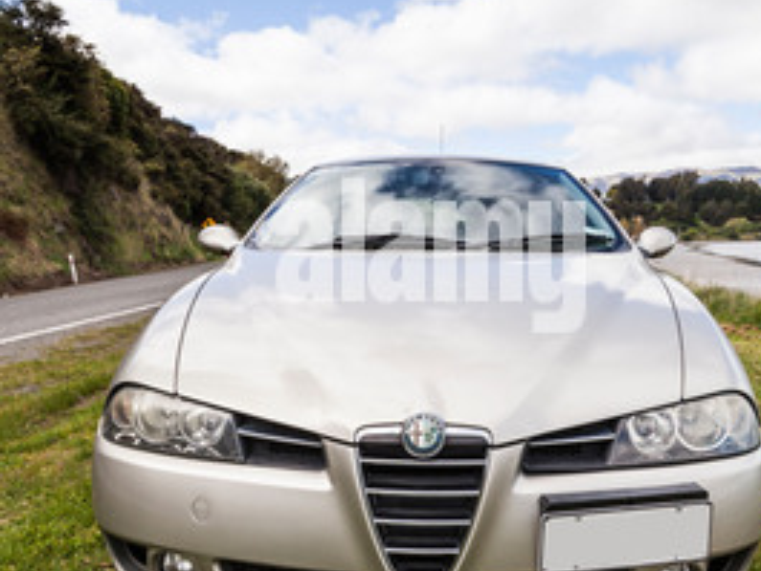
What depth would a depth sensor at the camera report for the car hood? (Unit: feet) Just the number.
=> 6.4
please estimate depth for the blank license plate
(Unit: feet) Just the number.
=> 5.9
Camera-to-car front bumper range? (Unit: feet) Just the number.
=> 5.8
